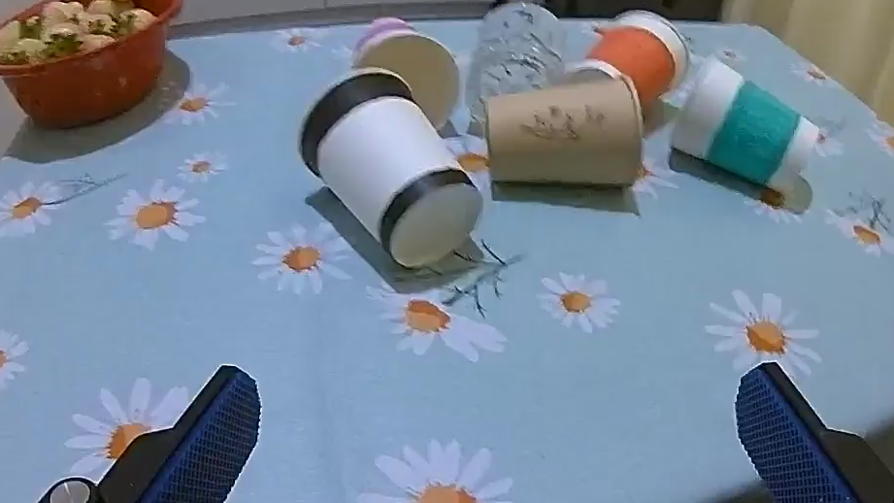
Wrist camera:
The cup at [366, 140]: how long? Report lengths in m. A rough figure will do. About 0.11 m.
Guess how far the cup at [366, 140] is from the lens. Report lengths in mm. About 293 mm.
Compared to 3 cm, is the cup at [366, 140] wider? Yes.
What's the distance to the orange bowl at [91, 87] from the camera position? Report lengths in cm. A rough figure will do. About 35 cm.
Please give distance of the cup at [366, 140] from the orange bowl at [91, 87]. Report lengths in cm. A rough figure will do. About 24 cm.
